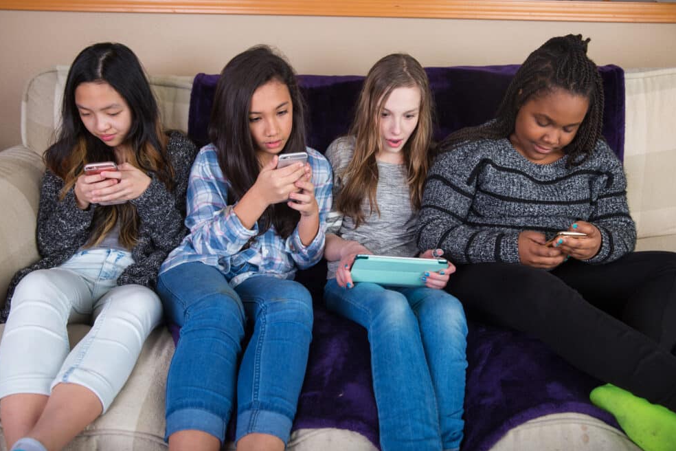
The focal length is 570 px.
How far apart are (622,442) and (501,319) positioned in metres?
0.33

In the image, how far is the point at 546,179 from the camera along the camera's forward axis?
1474 mm

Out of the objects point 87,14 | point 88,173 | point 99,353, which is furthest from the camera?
point 87,14

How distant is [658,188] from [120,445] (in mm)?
1616

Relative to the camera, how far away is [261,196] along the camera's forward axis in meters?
1.28

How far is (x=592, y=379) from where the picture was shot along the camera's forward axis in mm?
1172

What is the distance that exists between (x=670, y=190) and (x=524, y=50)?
726mm

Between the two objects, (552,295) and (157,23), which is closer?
(552,295)

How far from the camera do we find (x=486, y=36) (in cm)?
210

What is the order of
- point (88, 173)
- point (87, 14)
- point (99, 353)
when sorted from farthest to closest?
point (87, 14) → point (88, 173) → point (99, 353)

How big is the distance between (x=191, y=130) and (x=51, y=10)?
2.71 feet

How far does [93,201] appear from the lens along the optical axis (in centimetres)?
132

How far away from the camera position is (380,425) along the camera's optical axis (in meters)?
1.08

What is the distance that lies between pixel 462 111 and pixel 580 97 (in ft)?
1.32

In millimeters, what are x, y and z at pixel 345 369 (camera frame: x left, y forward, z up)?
(-16, 1181, -296)

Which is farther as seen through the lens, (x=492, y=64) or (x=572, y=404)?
(x=492, y=64)

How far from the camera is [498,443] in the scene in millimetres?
1092

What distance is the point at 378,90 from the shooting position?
148cm

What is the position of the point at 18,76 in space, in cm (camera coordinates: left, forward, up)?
(116, 208, 54)

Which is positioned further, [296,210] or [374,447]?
[296,210]

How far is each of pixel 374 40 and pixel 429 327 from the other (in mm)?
1234

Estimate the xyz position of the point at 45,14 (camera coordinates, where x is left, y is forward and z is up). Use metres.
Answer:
(1.03, 2.02, 0.74)

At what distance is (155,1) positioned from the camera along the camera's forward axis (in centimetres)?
200
